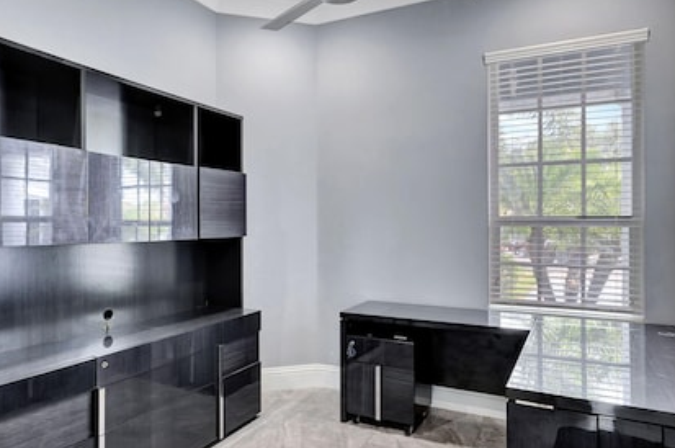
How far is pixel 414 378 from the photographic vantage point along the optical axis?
346 centimetres

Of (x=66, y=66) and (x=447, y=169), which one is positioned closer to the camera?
(x=66, y=66)

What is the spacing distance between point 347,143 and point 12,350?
2.79 meters

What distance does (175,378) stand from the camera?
9.53 ft

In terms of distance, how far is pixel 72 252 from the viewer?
2798 mm

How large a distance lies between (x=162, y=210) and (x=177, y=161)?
1.72 ft

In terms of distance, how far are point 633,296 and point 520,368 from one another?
1561mm

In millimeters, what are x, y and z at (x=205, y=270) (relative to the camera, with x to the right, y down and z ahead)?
(-995, 346, 3797)

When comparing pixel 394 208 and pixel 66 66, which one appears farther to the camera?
pixel 394 208

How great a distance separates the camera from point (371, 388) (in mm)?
3543

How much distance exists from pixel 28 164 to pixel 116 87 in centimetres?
89

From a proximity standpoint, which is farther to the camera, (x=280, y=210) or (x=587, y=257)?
(x=280, y=210)

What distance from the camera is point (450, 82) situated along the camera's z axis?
3.89 m

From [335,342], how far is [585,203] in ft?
7.14

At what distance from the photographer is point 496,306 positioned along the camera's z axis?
148 inches

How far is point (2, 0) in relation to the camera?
249 centimetres

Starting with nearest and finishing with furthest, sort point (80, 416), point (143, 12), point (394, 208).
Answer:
point (80, 416) → point (143, 12) → point (394, 208)

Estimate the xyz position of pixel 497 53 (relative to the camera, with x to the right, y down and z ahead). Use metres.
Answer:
(1.13, -1.22, 3.71)

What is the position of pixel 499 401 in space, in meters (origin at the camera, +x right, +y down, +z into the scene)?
(1.13, 1.25, 3.75)

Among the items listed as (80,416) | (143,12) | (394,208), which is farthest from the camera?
(394,208)

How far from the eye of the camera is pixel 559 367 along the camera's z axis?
7.62 ft

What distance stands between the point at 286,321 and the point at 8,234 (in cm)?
251

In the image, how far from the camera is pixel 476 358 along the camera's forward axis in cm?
372
